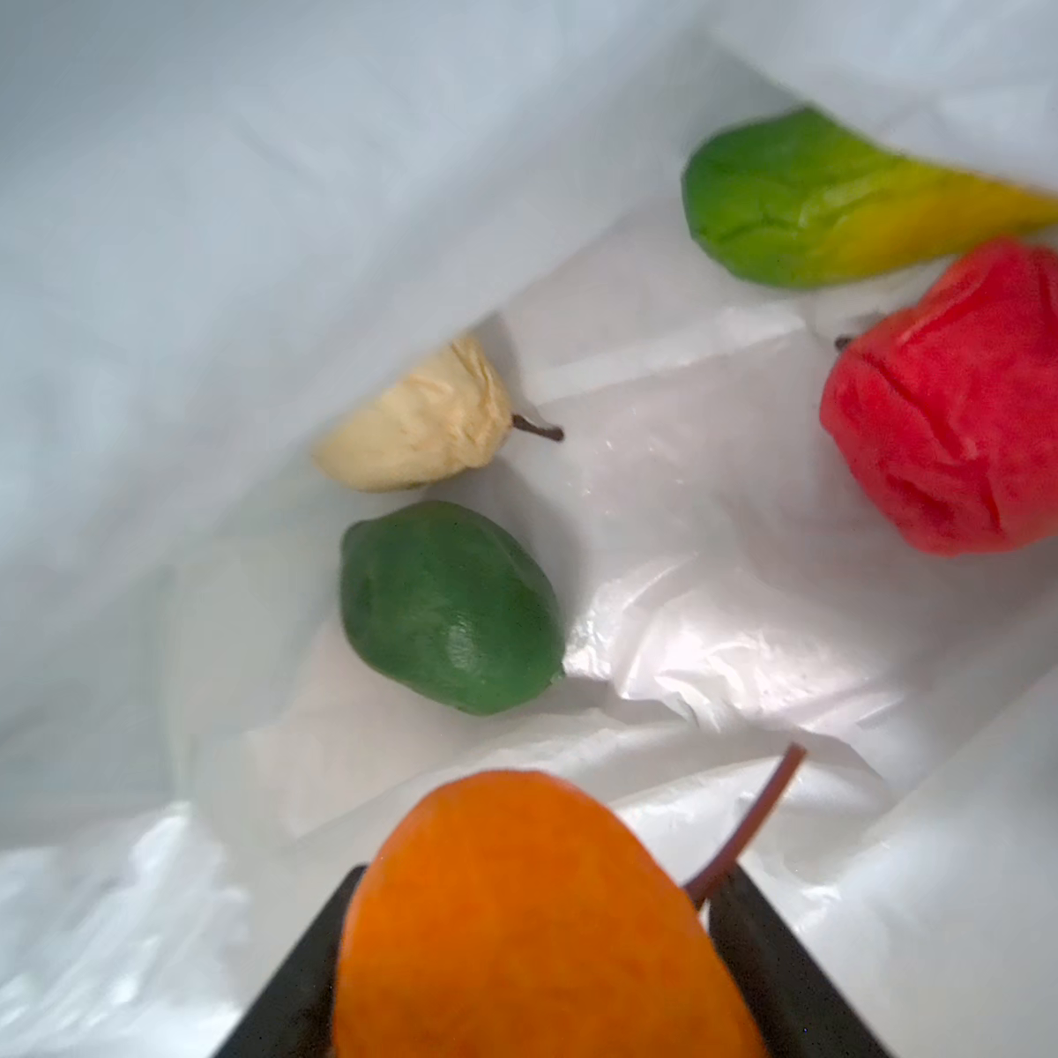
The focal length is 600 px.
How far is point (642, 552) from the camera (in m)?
0.224
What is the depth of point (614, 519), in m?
0.229
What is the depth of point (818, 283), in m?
0.189
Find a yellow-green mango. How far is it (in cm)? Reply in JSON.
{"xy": [848, 200], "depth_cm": 16.5}
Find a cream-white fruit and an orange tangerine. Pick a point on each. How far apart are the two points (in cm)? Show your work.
Cream-white fruit: at (419, 427), depth ≈ 20.6 cm
Orange tangerine: at (530, 944), depth ≈ 6.6 cm
Offset in the image plane ≈ 9.0 cm
Depth offset = 20.6 - 6.6 = 14.0 cm
Total distance = √(offset in the image plane² + depth offset²) = √(9.0² + 14.0²) = 16.6 cm
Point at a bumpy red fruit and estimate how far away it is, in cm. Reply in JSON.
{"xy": [995, 404], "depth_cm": 13.6}
